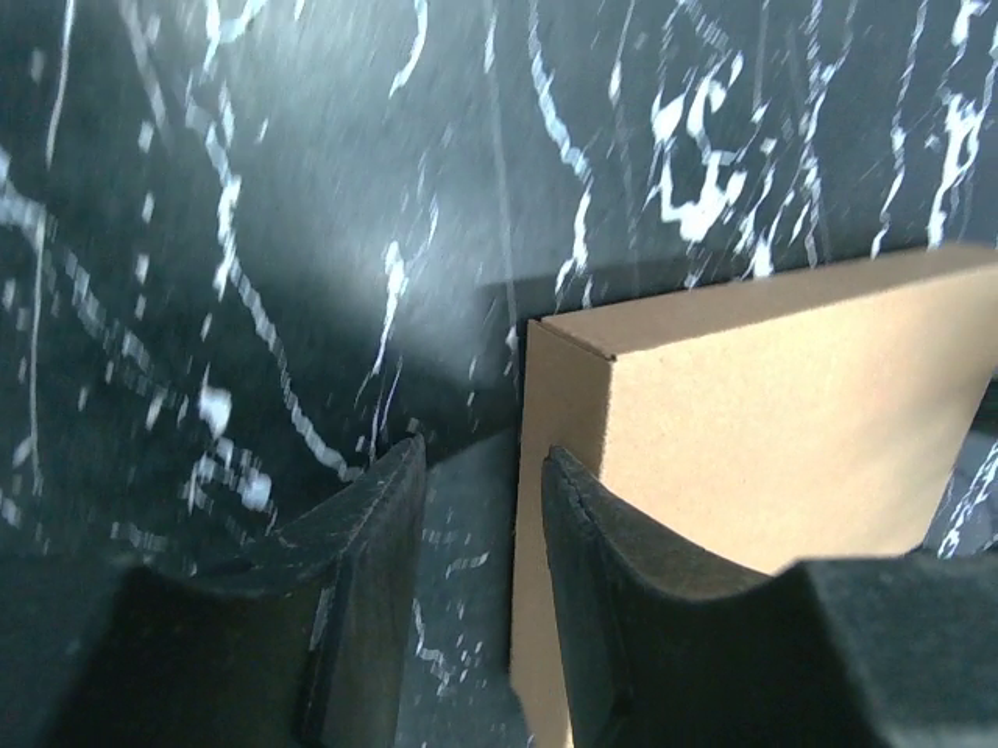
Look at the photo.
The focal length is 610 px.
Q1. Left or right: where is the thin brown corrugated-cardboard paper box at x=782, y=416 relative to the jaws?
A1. Right

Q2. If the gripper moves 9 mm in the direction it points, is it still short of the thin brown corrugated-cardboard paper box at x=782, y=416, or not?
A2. Yep

